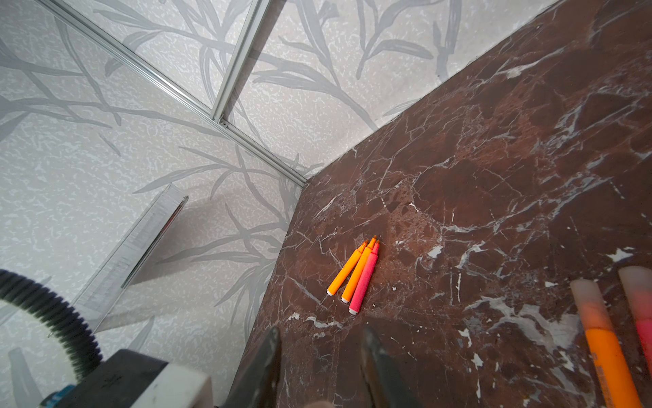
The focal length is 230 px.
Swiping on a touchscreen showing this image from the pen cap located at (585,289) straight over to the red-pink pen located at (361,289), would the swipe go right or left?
left
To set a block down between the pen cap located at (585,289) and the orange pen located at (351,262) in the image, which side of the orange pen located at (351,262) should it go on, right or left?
right
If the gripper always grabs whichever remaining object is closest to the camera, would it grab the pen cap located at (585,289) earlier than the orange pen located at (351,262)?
yes
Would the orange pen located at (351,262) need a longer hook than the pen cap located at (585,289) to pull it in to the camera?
yes
